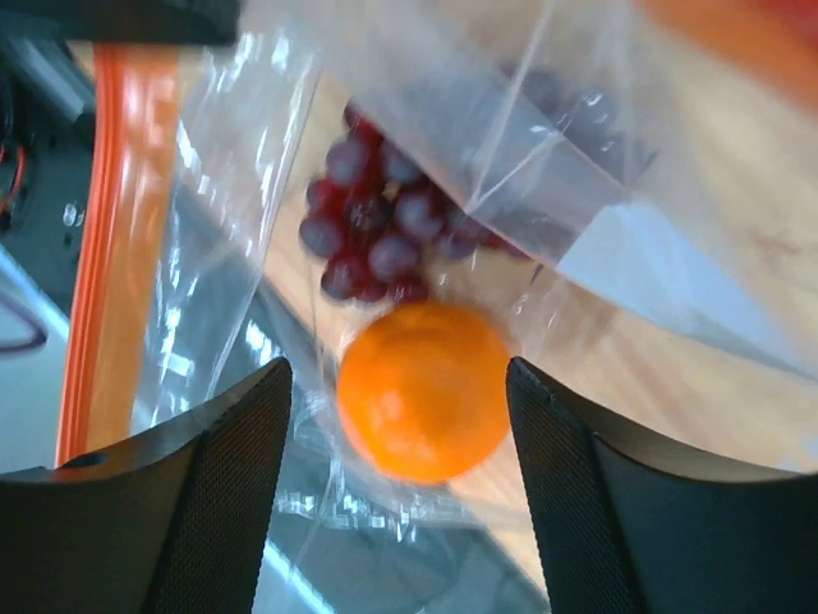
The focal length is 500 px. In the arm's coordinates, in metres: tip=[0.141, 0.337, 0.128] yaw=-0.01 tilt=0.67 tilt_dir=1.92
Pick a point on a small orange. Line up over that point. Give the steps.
Small orange: pixel (422, 390)
Going straight down, the gripper lands at: (439, 319)
Offset right in the picture ≈ -0.002 m
Offset up in the picture ≈ -0.023 m
Picture right, in the arm's axes = (cos(yaw), sin(yaw)) = (cos(-0.01), sin(-0.01)) = (1.000, -0.010)
Picture up, in the arm's axes = (-sin(yaw), cos(yaw)) = (0.010, 1.000)
Move = offset right * picture right + offset up * picture up = -0.002 * (1.000, -0.010) + (-0.023) * (0.010, 1.000) = (-0.002, -0.023) m
New position = tip + move = (0.141, 0.337) + (-0.002, -0.023) = (0.139, 0.314) m
Distance to move = sqrt((-0.002)^2 + (-0.023)^2) = 0.023 m
Lined up before moving (within 0.02 m)? 0.023 >= 0.02, so no
